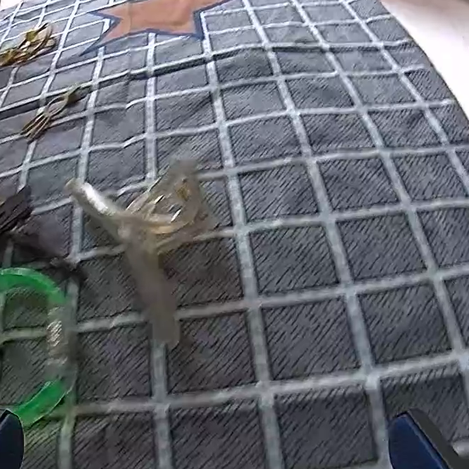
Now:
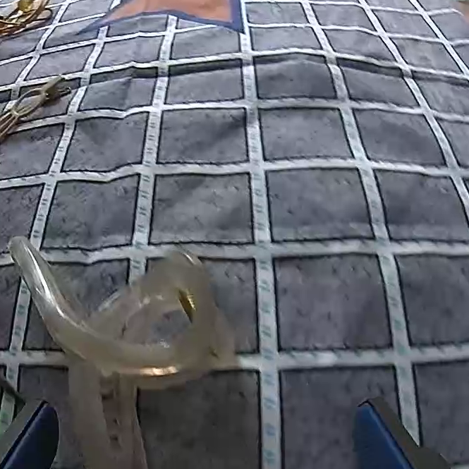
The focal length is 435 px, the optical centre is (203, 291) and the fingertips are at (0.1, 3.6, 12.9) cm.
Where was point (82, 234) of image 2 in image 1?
[112, 179]
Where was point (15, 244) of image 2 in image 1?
[70, 186]
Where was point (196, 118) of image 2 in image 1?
[178, 100]
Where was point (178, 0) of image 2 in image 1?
[154, 20]
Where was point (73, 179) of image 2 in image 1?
[100, 149]
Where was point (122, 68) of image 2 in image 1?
[121, 75]
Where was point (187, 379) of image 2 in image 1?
[189, 239]
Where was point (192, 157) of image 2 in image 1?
[179, 124]
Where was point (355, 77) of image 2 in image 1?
[286, 58]
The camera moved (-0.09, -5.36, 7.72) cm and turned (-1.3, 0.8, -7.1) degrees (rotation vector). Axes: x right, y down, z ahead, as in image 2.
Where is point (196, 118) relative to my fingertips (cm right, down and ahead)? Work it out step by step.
In image 1: (178, 100)
Lens distortion: too large to triangulate
Estimated depth ~ 18.2 cm
Right of the camera ~ -0.3 cm
Down from the camera ~ -7.7 cm
From the fingertips = (right, down, depth) - fingertips = (-0.3, -7.7, 18.2) - (0.1, 3.6, 12.9) = (-0.4, -11.3, 5.3) cm
Is that point where the fingertips would close? no
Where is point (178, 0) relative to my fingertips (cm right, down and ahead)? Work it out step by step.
In image 1: (154, 20)
Lens distortion: too large to triangulate
Estimated depth ~ 24.4 cm
Right of the camera ~ -1.7 cm
Down from the camera ~ -19.5 cm
From the fingertips = (right, down, depth) - fingertips = (-1.7, -19.5, 24.4) - (0.1, 3.6, 12.9) = (-1.8, -23.1, 11.5) cm
Is that point where the fingertips would close? no
